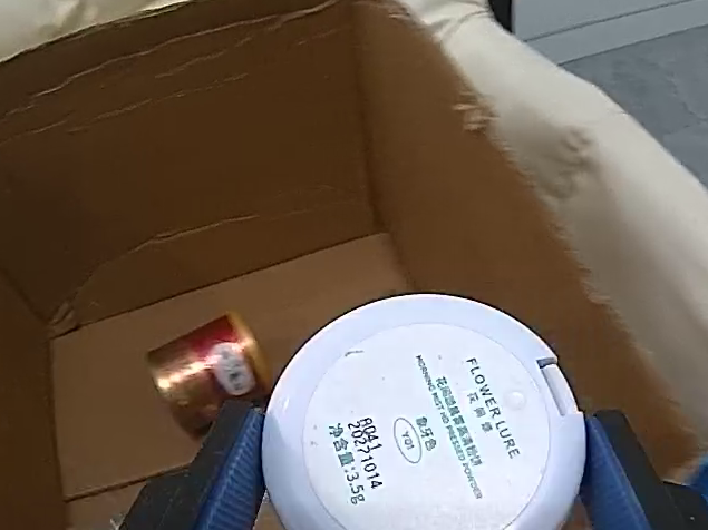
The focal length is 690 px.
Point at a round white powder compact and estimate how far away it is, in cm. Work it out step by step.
Pixel: (423, 433)
Edge pixels: (278, 516), (567, 382)
Span in pixels = sqrt((567 - 278)**2 + (516 - 382)**2) = 319 px
Actual span ~ 5.3 cm
Distance from the camera = focal length * actual span / span in pixels = 690 * 5.3 / 319 = 11.5 cm
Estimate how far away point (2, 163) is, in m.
0.344
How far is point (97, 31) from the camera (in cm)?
31.4
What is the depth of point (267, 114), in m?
0.396
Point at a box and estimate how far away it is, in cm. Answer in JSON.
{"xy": [280, 156], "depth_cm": 42.3}
